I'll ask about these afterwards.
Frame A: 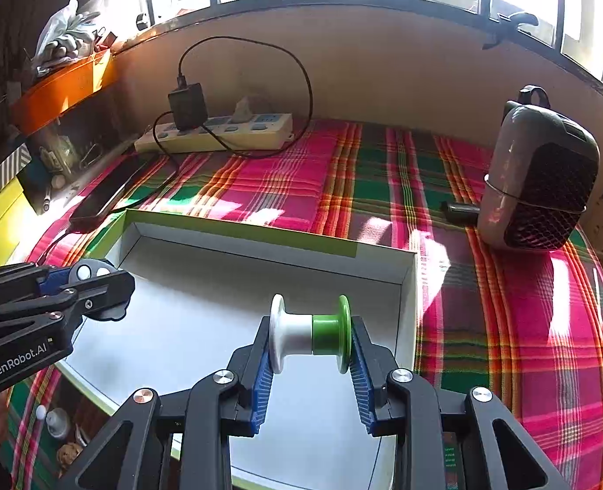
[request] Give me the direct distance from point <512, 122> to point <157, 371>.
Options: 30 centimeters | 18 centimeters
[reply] 30 centimeters
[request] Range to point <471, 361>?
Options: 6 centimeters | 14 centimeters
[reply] 14 centimeters
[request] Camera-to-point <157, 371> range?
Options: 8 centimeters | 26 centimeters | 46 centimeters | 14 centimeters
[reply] 14 centimeters
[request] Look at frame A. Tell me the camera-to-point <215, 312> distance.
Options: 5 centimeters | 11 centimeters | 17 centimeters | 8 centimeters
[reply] 17 centimeters
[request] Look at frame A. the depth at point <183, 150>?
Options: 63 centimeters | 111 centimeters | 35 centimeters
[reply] 35 centimeters
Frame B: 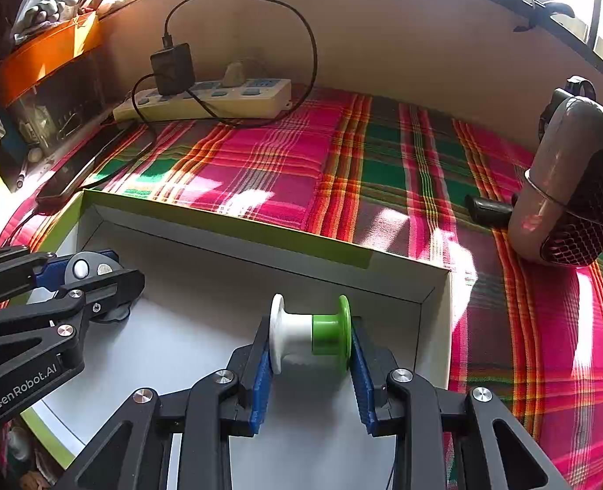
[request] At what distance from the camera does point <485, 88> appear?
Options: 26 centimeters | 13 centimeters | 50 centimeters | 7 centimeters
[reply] 26 centimeters
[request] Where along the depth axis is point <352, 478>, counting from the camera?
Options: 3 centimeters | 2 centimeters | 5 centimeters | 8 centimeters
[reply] 8 centimeters
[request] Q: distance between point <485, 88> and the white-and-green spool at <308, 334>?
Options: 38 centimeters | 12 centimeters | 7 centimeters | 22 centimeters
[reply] 38 centimeters
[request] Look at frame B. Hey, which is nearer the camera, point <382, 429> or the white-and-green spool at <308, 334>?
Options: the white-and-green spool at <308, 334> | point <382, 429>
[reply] point <382, 429>
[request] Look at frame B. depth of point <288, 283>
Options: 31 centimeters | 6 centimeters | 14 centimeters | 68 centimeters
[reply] 14 centimeters
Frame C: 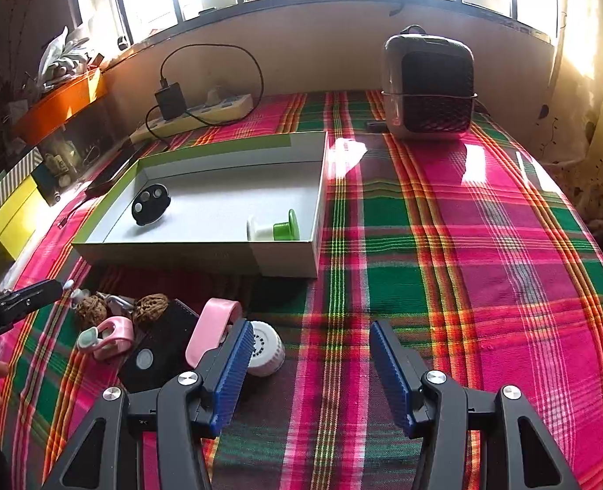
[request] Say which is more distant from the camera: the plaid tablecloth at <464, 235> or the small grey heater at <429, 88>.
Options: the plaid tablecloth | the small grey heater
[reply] the small grey heater
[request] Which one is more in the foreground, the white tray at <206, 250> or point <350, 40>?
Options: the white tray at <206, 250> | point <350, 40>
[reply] the white tray at <206, 250>
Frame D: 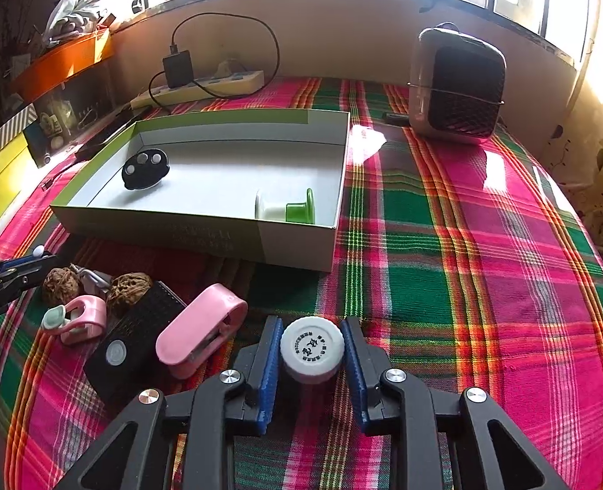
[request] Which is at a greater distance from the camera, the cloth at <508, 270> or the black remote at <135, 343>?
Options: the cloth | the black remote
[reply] the cloth
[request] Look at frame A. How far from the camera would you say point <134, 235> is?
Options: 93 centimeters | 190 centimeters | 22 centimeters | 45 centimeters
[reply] 22 centimeters
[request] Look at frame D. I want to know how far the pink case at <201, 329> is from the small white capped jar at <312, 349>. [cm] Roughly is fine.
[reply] 5 centimeters
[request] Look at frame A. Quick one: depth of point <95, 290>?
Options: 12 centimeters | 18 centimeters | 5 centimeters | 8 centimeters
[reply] 12 centimeters
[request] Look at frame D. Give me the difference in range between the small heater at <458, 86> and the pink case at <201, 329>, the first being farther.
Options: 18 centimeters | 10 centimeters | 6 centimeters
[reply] 10 centimeters
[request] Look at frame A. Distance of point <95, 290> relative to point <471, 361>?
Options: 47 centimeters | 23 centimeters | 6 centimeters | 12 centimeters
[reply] 23 centimeters
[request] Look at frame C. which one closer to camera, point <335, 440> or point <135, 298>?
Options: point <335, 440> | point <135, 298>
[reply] point <335, 440>
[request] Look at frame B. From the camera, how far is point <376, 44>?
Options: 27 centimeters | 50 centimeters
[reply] 27 centimeters
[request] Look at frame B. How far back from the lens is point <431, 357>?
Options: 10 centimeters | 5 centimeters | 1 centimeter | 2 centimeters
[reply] 10 centimeters
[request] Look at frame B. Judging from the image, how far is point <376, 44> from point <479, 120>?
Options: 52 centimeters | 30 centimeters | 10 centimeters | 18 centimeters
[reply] 18 centimeters
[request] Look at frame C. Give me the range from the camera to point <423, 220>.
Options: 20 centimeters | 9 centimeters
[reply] 20 centimeters
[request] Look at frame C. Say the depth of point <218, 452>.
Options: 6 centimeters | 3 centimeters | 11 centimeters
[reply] 11 centimeters
